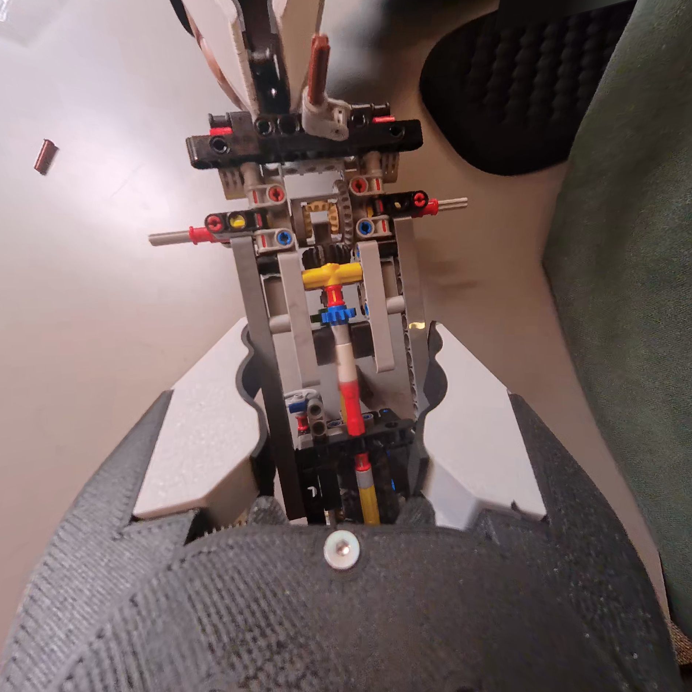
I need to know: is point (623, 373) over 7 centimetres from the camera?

yes

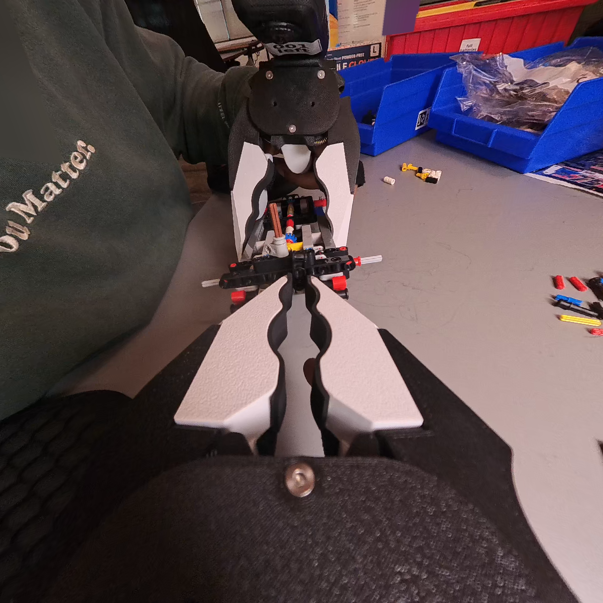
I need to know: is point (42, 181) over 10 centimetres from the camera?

yes

